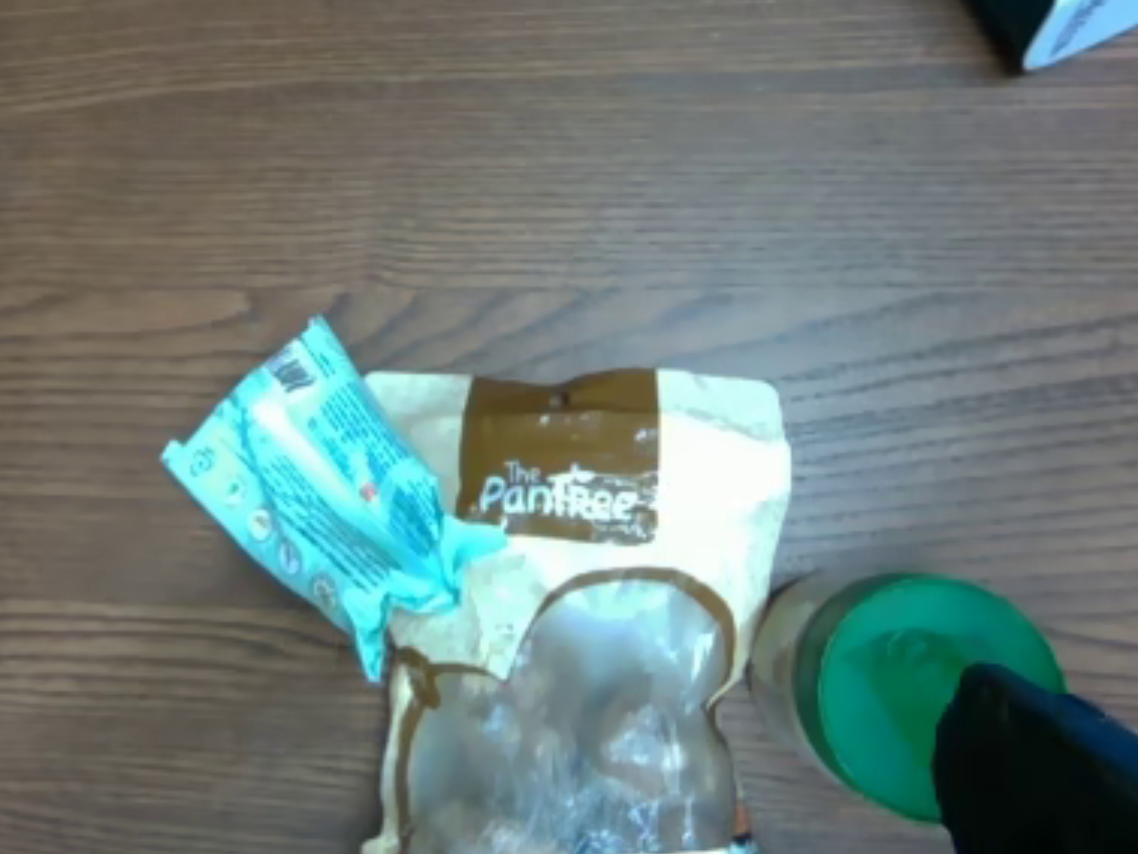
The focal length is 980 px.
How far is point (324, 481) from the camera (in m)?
0.333
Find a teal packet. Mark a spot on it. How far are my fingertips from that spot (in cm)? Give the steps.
Where the fingertips would meet: at (421, 717), depth ~ 9.5 cm
Teal packet: at (297, 469), depth ~ 33.5 cm
Forward = object depth - fingertip depth = 33.5 - 9.5 = 24.0 cm
Right of the fingertips ~ -4.5 cm
Down from the fingertips ~ 0.0 cm
Straight-line distance = sqrt(forward**2 + right**2 + down**2) = sqrt(24.0**2 + (-4.5)**2 + 0.0**2) = 24.4 cm
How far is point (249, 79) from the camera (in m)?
0.408
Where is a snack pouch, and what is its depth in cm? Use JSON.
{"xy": [559, 777], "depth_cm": 31.3}
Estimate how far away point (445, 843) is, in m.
0.315
